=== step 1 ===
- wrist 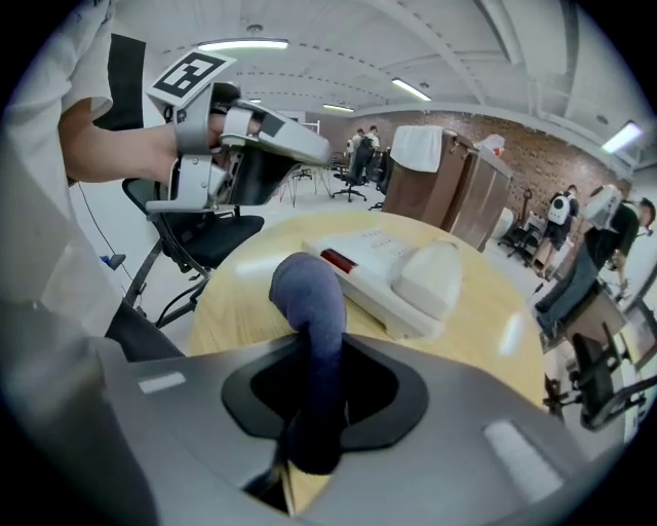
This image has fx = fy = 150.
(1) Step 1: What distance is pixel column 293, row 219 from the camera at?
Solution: About 0.38m.
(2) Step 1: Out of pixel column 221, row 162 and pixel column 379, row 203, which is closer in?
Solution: Pretty sure it's pixel column 221, row 162.
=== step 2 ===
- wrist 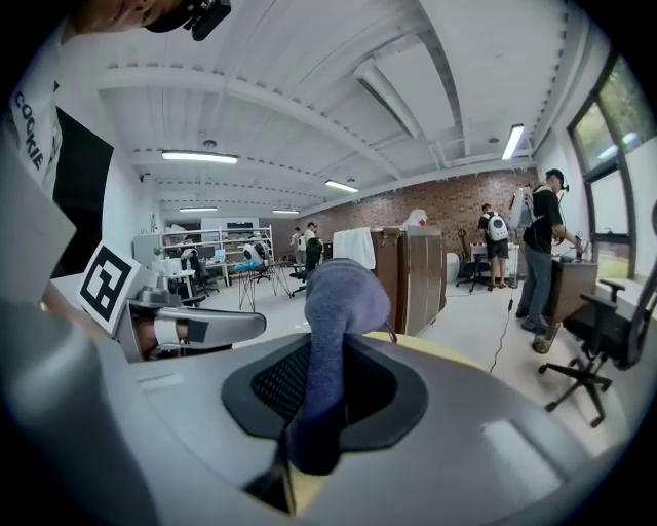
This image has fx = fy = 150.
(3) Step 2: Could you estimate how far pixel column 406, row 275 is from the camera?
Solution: 0.97m, roughly.
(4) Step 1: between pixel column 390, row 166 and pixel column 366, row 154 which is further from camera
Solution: Pixel column 366, row 154 is farther.
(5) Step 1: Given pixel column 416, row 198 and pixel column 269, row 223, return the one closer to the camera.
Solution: It looks like pixel column 416, row 198 is nearer.
